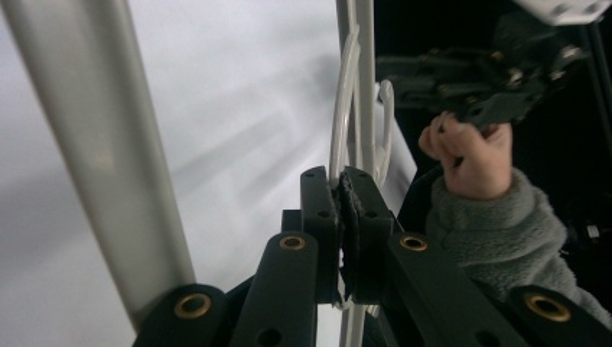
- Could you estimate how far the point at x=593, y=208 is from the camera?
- From where the picture was taken, the point at x=593, y=208 is about 1.089 metres away.
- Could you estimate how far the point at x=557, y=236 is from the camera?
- From where the picture was taken, the point at x=557, y=236 is about 0.286 metres away.
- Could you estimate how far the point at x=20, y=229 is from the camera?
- From where the picture was taken, the point at x=20, y=229 is about 0.106 metres away.
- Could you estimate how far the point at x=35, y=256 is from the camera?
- From where the picture was taken, the point at x=35, y=256 is about 0.107 metres away.
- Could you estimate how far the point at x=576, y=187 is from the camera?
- From where the picture was taken, the point at x=576, y=187 is about 1.085 metres away.
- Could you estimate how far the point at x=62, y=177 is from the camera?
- From where the picture was taken, the point at x=62, y=177 is about 0.119 metres away.
